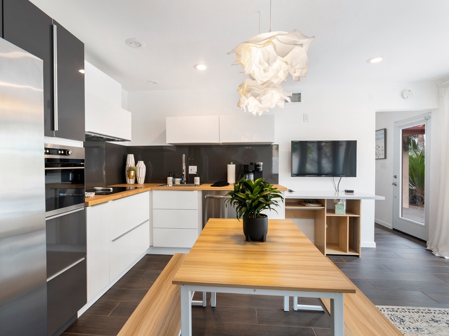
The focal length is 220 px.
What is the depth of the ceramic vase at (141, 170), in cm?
368.8
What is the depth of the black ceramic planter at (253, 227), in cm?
138.6
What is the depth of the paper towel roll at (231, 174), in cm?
363.3
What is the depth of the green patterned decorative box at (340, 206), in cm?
317.5
